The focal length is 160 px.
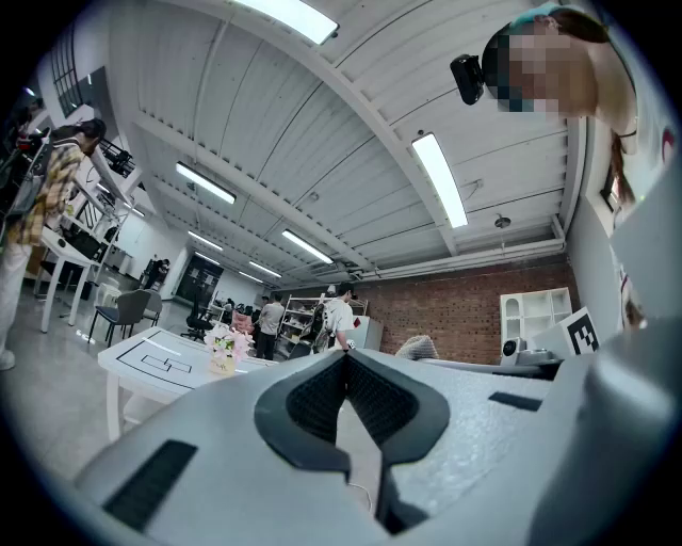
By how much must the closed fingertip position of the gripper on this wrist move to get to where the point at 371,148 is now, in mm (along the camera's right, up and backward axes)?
(307, 1430, -1428)

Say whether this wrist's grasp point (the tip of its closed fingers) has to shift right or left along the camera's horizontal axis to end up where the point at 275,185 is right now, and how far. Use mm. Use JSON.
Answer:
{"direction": "left", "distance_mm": 1110}

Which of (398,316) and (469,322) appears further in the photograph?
(398,316)

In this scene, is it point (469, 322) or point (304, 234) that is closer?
point (469, 322)

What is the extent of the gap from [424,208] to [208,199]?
454.9cm

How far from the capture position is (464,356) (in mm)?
2023

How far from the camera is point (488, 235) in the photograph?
6.849 ft

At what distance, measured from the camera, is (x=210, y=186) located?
1978 mm

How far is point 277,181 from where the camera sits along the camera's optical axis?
7.438 feet

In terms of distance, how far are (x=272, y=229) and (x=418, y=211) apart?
3223 millimetres

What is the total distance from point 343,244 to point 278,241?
1.92m

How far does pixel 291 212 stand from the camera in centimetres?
271.8

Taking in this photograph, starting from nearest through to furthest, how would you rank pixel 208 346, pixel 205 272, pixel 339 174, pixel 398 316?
pixel 208 346, pixel 339 174, pixel 398 316, pixel 205 272

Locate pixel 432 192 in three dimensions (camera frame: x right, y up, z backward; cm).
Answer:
(111.4, 99.2, -175.7)

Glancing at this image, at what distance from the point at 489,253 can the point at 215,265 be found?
7.81 meters

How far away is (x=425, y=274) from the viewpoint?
3.11 metres

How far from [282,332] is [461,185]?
19.464ft

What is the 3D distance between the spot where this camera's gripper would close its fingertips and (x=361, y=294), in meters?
4.13

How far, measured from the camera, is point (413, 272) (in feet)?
10.26

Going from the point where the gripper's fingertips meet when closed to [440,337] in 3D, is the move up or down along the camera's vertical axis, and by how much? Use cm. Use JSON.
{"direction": "down", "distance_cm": 108.6}

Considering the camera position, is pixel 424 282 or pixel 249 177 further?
pixel 424 282

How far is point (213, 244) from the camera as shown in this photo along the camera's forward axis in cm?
426.8

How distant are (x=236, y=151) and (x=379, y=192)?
7.245ft

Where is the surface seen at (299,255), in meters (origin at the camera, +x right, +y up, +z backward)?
(-1.293, 0.482, -4.716)

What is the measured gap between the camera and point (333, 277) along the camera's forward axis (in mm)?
4949

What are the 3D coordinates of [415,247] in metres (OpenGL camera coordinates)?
(1.420, 0.466, -3.015)

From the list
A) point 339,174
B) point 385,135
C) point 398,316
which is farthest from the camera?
point 398,316
